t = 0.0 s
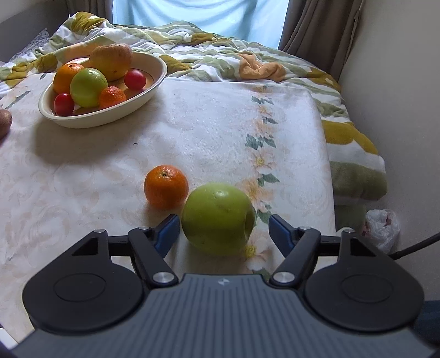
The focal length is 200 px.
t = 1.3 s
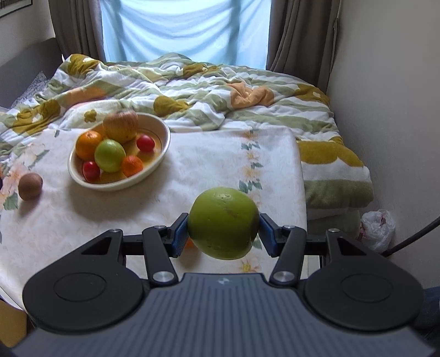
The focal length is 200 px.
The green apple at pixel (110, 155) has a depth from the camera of 11 inches.
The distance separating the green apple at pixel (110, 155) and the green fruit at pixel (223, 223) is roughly 10 inches.
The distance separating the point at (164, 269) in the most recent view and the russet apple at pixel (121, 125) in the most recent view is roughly 13 inches.
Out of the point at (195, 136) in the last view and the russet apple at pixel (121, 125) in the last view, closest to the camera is the russet apple at pixel (121, 125) in the last view.
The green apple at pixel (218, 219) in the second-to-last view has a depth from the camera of 4 inches.
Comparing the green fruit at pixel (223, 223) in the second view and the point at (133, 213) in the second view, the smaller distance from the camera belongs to the green fruit at pixel (223, 223) in the second view.
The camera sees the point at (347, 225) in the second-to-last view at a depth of 19 inches.
